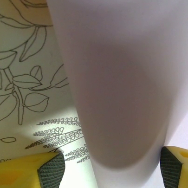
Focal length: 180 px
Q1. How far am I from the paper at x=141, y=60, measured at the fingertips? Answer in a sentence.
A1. It's 5.1 cm.

